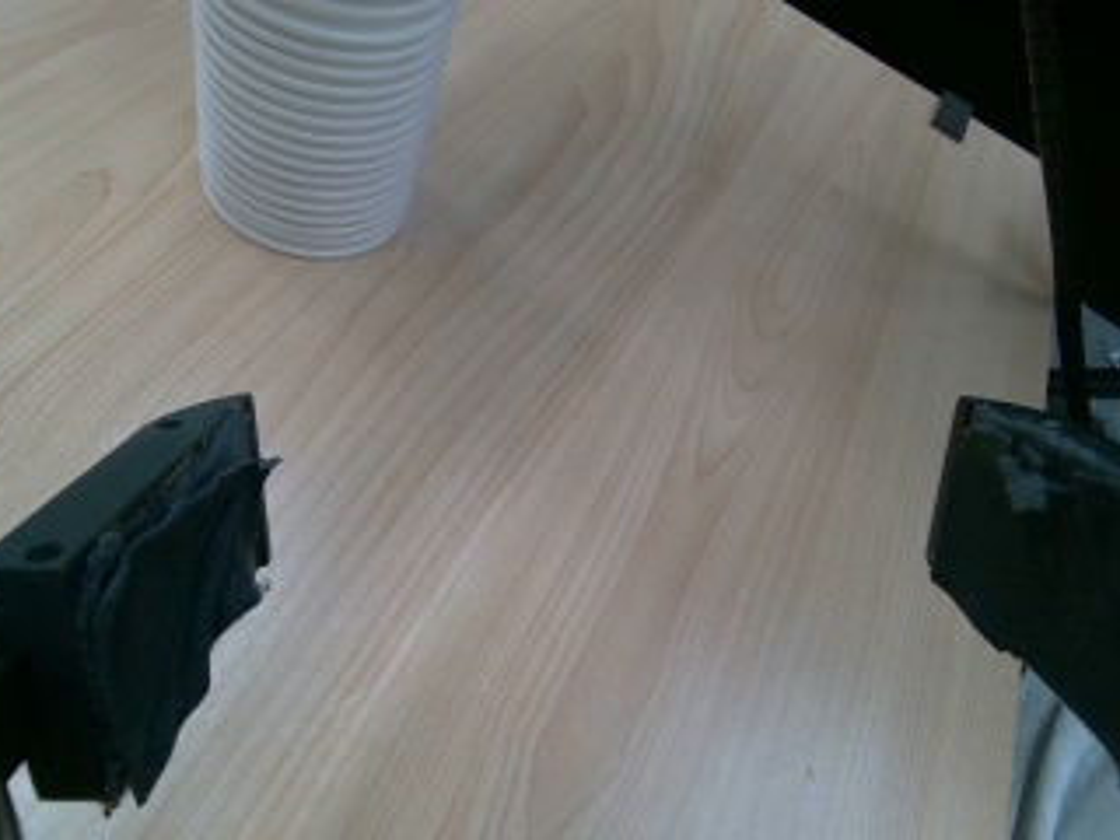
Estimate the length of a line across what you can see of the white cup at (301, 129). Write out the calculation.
True size ≈ 6.9 cm
Opposite edges: (201, 129), (428, 129)
Size in the image = 428 - 201 = 227 px
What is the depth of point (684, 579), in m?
0.235
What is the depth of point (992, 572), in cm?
8.2
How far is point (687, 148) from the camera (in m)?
0.354
